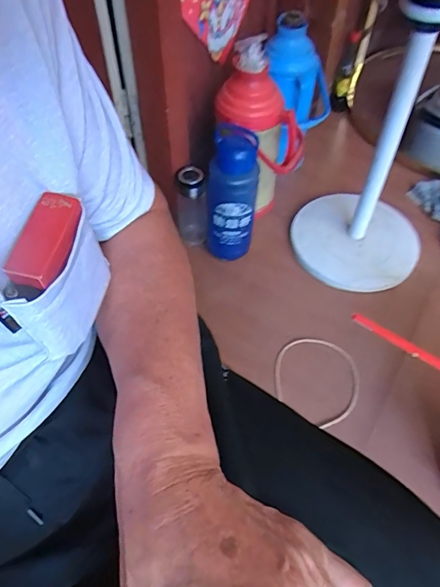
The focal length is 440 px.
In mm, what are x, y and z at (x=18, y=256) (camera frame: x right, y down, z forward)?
(-113, -21, 247)

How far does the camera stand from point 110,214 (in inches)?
12.89

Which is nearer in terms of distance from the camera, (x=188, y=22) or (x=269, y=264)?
(x=188, y=22)

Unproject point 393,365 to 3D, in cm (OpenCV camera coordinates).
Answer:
(34.8, 14.4, 88.3)

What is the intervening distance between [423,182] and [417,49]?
556 mm

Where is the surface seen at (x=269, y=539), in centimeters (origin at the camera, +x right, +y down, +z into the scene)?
(2.4, 11.9, 21.2)

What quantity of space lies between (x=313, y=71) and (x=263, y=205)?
321mm

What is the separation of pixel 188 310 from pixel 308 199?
35.53 inches

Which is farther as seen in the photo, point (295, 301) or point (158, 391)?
point (295, 301)

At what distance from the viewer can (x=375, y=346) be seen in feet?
2.963

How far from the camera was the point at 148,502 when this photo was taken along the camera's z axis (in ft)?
0.724

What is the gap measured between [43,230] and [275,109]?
2.450 feet

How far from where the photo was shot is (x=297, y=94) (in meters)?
0.986

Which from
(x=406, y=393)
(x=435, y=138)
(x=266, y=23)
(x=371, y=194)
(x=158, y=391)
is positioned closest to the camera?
(x=158, y=391)

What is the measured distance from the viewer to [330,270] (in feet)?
3.372

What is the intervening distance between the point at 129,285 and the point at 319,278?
30.32 inches

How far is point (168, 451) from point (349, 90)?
137.4 centimetres

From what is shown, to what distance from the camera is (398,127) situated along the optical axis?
0.820m

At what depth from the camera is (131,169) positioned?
33.3cm

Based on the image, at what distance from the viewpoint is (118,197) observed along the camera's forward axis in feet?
1.077

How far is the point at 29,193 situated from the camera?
0.818 feet

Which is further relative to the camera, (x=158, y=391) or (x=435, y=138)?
(x=435, y=138)

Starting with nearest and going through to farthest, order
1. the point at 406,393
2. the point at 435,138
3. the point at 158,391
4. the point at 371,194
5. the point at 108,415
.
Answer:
1. the point at 158,391
2. the point at 108,415
3. the point at 406,393
4. the point at 371,194
5. the point at 435,138
